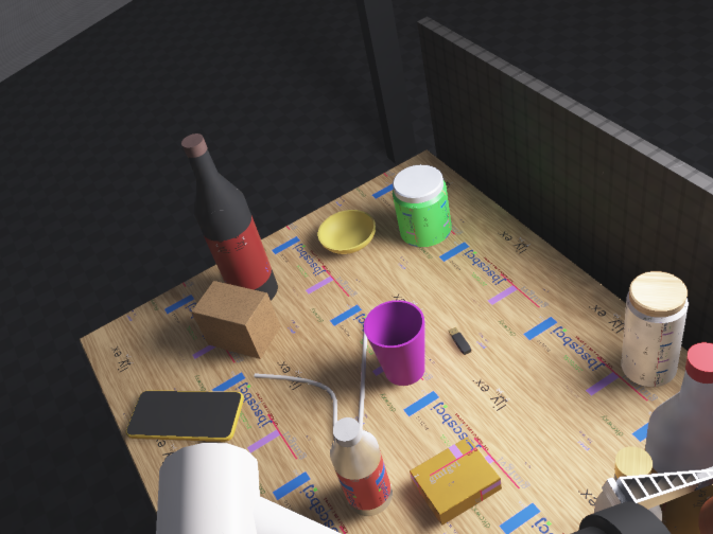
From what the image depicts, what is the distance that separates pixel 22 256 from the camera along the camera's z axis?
2700mm

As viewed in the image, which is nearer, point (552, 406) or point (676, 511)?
point (676, 511)

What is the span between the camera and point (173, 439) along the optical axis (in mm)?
1070

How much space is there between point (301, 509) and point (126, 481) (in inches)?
45.74

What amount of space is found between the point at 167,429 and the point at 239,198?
338 millimetres

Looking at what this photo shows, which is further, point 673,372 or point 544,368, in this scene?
point 544,368

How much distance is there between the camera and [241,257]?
1.143 metres

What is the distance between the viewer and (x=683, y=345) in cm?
107.1

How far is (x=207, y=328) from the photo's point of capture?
1.147m

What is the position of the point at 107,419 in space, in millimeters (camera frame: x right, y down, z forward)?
(-683, 418, 2128)

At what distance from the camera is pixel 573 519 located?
89.5 cm

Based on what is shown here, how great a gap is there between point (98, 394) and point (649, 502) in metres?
1.865

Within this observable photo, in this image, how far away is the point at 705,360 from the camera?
66.0 centimetres

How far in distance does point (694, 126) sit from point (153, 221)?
5.925 ft

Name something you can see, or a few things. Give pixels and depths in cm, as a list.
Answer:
- bottle (692, 434): 70.6 cm
- USB stick (459, 341): 109.0 cm
- box (237, 319): 110.1 cm
- jar (421, 206): 117.6 cm

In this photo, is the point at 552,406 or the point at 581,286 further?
the point at 581,286

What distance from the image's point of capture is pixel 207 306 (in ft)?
3.707

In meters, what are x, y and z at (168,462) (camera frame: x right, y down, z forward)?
(-0.124, 0.129, 0.512)
